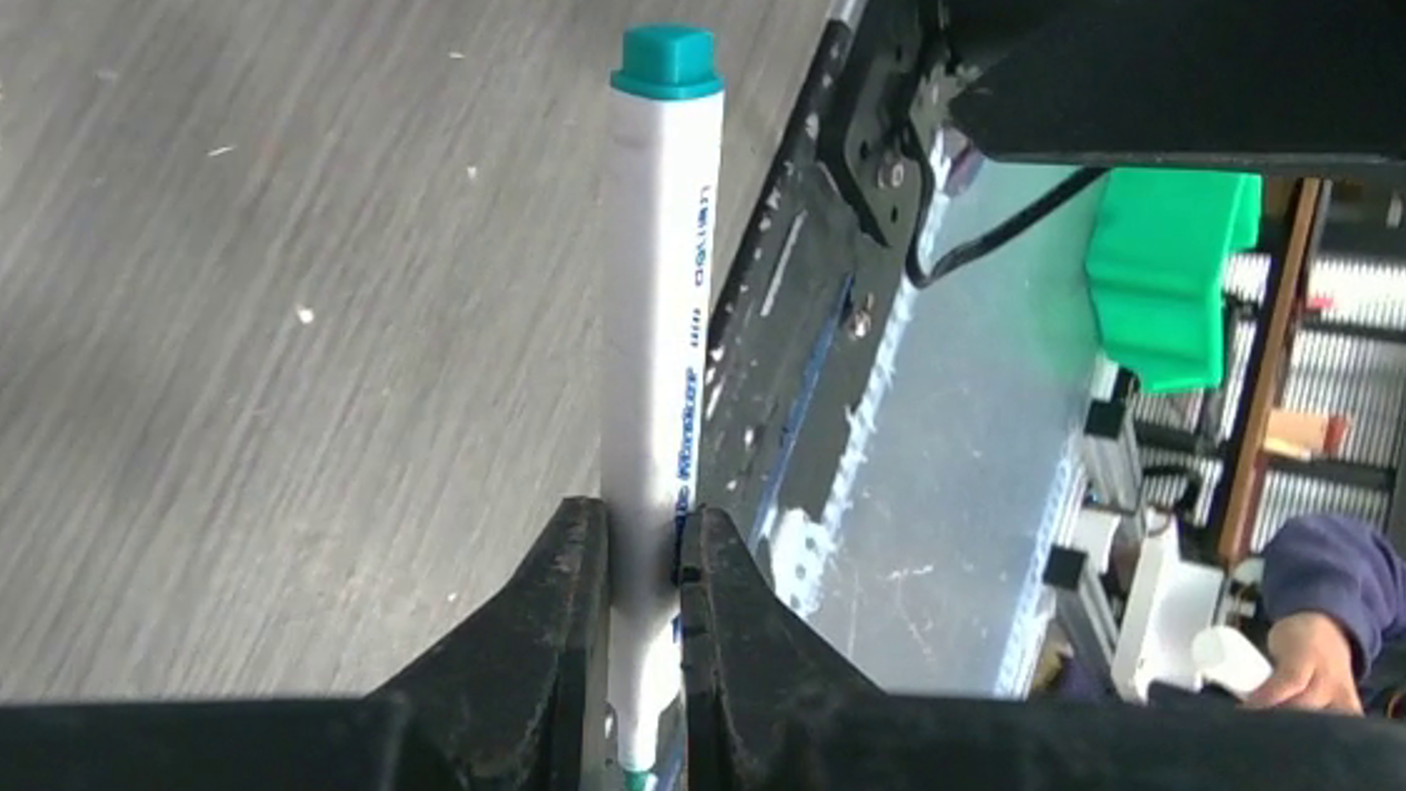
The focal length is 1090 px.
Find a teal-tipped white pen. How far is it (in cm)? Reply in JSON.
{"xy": [664, 88], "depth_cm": 11.5}
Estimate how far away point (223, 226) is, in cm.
17.7
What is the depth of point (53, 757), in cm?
3.2
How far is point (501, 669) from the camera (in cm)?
8.4
